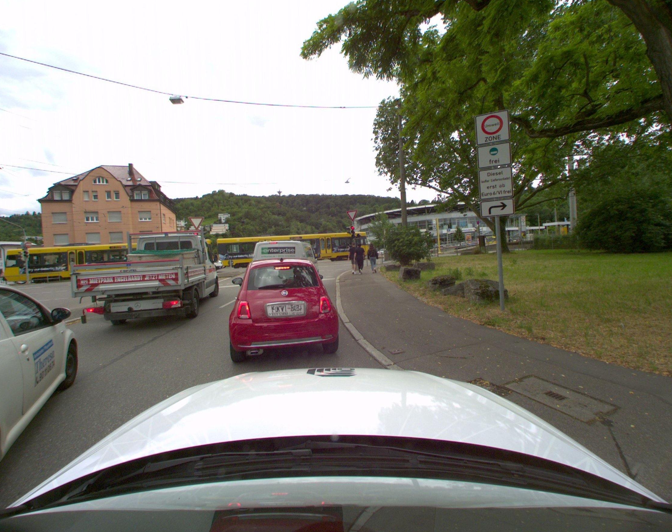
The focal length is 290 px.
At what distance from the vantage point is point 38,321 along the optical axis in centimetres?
296

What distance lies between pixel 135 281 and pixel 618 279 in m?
11.8

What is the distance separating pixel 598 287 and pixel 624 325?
3466 millimetres

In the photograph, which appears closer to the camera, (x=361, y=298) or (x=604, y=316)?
(x=604, y=316)

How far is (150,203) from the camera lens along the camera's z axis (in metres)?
45.6

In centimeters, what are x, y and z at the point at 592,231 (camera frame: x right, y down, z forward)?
(1749, -236, 2053)

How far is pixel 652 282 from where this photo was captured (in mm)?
7341

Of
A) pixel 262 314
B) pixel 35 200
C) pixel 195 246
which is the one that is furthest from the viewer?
pixel 35 200

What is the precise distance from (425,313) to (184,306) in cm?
539

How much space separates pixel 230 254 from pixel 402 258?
20776 millimetres

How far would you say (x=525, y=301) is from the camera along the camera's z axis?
653 cm

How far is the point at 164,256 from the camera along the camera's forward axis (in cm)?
796

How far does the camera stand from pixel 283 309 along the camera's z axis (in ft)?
13.8

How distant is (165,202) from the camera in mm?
52111

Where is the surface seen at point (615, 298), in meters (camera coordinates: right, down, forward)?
(5.59, 0.63, 6.09)

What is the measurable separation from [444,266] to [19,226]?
35.5m

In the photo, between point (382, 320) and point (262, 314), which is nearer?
point (262, 314)

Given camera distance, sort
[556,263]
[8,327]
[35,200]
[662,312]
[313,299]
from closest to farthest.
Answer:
1. [8,327]
2. [313,299]
3. [662,312]
4. [556,263]
5. [35,200]

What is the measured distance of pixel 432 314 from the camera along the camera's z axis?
21.0 feet

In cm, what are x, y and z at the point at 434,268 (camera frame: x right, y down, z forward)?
(498, 12, 1505)

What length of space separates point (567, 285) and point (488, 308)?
10.9 feet

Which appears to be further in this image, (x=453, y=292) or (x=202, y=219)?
(x=202, y=219)

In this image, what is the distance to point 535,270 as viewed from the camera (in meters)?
11.5
